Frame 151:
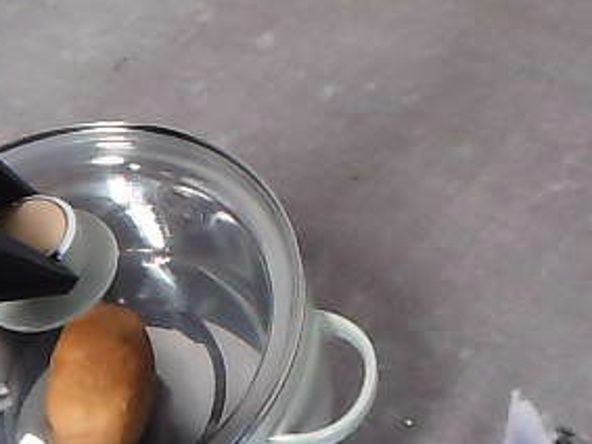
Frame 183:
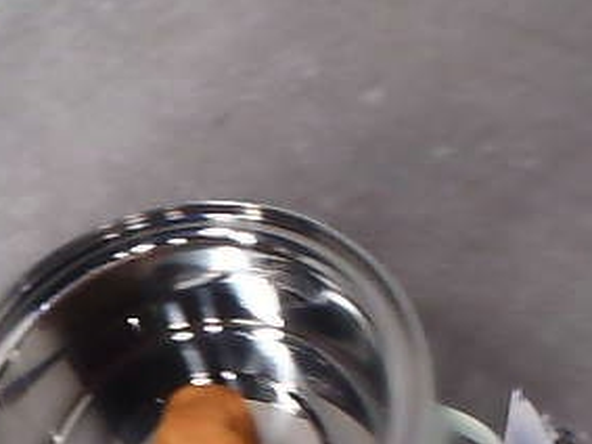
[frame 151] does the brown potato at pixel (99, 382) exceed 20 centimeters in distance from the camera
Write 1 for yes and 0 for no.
1
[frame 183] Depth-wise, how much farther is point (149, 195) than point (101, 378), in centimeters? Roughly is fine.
roughly 18 centimeters
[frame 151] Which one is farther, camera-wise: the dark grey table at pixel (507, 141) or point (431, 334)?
the dark grey table at pixel (507, 141)
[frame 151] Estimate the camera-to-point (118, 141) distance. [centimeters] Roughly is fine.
roughly 52 centimeters
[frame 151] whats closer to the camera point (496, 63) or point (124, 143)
point (124, 143)
